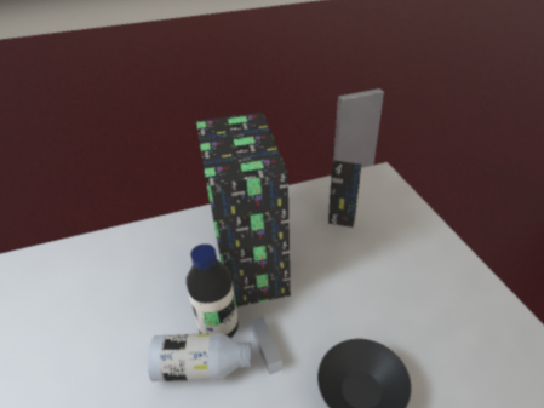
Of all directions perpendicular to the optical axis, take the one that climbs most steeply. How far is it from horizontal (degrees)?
50
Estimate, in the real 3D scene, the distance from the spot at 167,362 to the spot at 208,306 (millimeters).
81
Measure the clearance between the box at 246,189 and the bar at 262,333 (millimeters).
42
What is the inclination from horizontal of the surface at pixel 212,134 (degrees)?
0
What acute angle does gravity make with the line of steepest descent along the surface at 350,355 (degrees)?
49
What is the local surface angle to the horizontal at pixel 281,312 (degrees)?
0
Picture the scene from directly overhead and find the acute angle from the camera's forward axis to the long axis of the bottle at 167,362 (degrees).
88
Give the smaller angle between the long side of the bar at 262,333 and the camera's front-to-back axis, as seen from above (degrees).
19
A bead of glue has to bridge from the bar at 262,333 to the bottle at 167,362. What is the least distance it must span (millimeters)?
11
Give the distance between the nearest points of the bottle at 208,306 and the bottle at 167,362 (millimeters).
7
